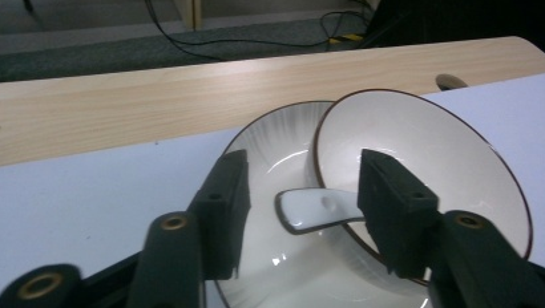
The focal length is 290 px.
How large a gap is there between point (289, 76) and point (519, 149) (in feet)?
0.77

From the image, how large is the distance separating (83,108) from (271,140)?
0.17 metres

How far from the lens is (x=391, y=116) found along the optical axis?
0.583 ft

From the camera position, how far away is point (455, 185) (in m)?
0.17

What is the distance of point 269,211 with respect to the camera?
0.19 meters

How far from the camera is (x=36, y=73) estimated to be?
110.7 centimetres

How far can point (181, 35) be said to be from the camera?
136.7 centimetres

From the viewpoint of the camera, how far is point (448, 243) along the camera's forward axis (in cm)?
6.4

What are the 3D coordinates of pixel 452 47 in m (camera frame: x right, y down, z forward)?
(0.258, -0.154, 0.407)

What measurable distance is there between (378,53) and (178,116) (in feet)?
0.85

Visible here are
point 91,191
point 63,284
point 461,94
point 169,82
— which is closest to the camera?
point 63,284

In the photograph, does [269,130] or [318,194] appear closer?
[318,194]

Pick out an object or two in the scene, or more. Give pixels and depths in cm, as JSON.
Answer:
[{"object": "spoon handle", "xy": [307, 210], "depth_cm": 10.5}, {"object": "bare wooden strip", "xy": [126, 108], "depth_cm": 25.1}]

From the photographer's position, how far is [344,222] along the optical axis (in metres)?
0.10

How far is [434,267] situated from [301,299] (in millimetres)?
109

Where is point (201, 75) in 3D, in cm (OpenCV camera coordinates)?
(-7.1, -7.9, 28.9)

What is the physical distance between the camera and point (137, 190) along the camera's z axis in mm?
186

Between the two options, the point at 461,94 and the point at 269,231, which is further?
the point at 461,94
